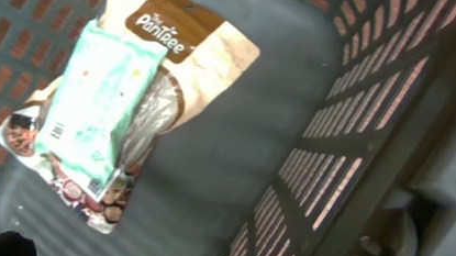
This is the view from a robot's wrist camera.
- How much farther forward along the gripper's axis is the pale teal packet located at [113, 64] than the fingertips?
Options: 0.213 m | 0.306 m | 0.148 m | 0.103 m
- 0.213 m
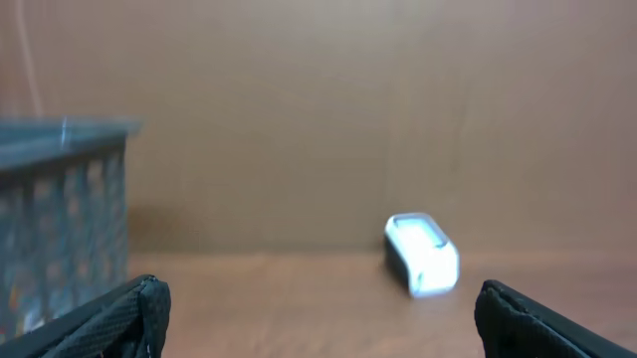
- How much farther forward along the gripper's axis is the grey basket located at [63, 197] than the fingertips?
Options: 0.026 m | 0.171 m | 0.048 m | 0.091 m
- 0.171 m
